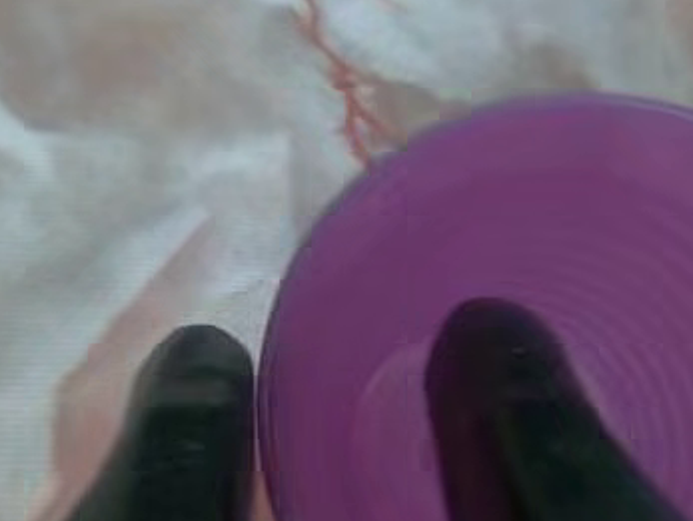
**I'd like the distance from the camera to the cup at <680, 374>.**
131 mm from the camera.

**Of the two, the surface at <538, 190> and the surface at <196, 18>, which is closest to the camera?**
That would be the surface at <538, 190>.

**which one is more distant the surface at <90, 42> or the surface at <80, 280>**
The surface at <90, 42> is the farther one.

